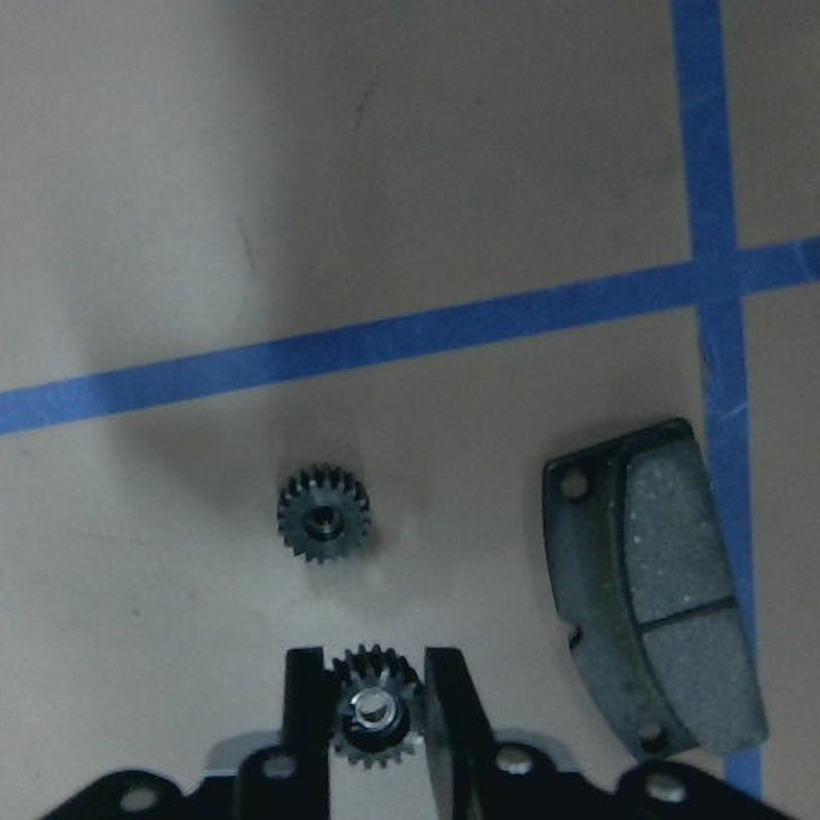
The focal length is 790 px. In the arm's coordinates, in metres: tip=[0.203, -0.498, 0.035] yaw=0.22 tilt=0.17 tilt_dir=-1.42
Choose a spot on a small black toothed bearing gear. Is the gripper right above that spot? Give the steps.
Small black toothed bearing gear: pixel (325, 520)
Going straight down, the gripper lands at: (373, 696)
Error right in the image ≈ -0.010 m
Error up in the image ≈ 0.025 m
Image right, in the arm's axes = (cos(yaw), sin(yaw)) = (cos(0.22), sin(0.22)) = (0.976, 0.218)
Image up, in the arm's axes = (-sin(yaw), cos(yaw)) = (-0.218, 0.976)
Move = error right × image right + error up × image up = -0.010 × (0.976, 0.218) + 0.025 × (-0.218, 0.976) = (-0.015, 0.022) m
New position = tip + move = (0.203, -0.498) + (-0.015, 0.022) = (0.188, -0.476) m
Distance to move = √((-0.015)² + 0.022²) = 0.027 m
Lined up (within 0.02 m)? 0.027 ≥ 0.02, so no
